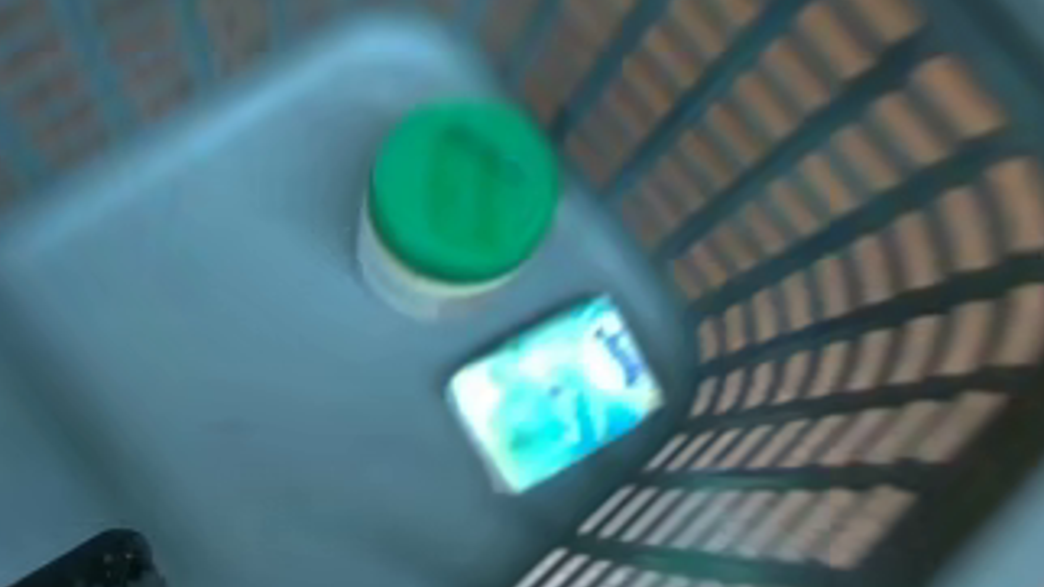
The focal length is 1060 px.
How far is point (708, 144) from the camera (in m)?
0.390
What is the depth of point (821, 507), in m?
0.272
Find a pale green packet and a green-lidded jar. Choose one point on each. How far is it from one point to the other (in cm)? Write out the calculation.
Pale green packet: pixel (552, 397), depth ~ 41.7 cm
Green-lidded jar: pixel (462, 202), depth ~ 37.6 cm
Difference across the image ~ 8.1 cm
Depth difference = 41.7 - 37.6 = 4.1 cm
Straight-line distance = sqrt(difference across the image**2 + depth difference**2) = sqrt(8.1**2 + 4.1**2) = 9.1 cm
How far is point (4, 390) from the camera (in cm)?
38.7
